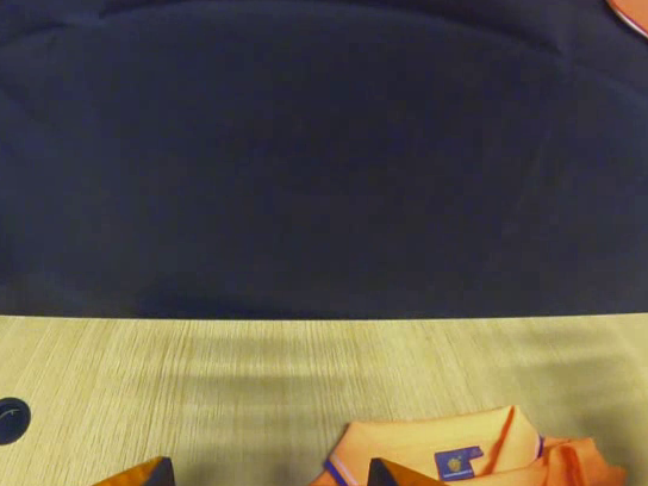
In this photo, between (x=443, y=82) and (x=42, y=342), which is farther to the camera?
(x=42, y=342)

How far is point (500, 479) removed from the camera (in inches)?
8.27

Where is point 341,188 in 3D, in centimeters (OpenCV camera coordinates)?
(1.3, -4.6, 27.9)

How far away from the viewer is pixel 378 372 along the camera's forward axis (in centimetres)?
31.9

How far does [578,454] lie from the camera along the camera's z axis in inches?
8.92

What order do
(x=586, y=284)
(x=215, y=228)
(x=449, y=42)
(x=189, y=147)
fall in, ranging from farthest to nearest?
(x=586, y=284) > (x=215, y=228) > (x=189, y=147) > (x=449, y=42)

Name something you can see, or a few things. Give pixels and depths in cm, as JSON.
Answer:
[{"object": "black cloth wall", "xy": [273, 168], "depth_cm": 26.8}, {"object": "light wooden table", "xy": [226, 382], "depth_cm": 29.3}]

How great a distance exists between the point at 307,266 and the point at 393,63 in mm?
199

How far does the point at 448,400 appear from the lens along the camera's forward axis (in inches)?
11.51

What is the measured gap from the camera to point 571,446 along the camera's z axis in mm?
236

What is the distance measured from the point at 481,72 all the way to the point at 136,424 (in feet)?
1.28

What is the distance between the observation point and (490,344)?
361 millimetres

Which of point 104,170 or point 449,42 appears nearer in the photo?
point 449,42

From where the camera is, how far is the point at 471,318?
0.39 meters

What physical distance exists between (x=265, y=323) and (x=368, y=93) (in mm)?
258

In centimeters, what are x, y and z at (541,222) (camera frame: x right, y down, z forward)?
(19.9, -3.0, 30.9)

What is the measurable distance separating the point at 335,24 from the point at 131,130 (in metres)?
0.17

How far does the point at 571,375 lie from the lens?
12.75 inches
